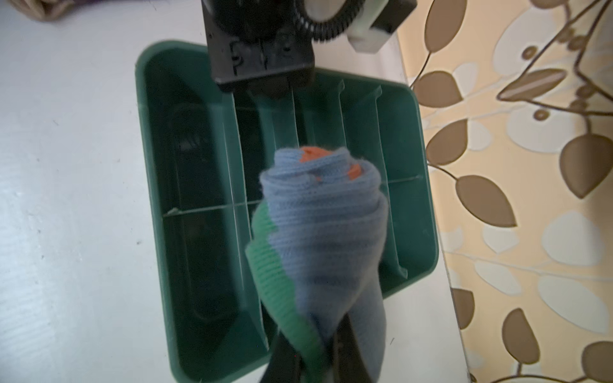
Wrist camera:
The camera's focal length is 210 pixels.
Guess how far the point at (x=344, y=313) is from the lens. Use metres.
0.071 metres
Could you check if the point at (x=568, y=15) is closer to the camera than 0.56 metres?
yes
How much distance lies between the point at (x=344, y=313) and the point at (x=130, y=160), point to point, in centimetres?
23.6 centimetres
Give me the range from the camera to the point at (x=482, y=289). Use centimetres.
44.6 centimetres
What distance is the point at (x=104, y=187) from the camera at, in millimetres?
192 millimetres
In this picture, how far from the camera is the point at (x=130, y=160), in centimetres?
20.3 centimetres
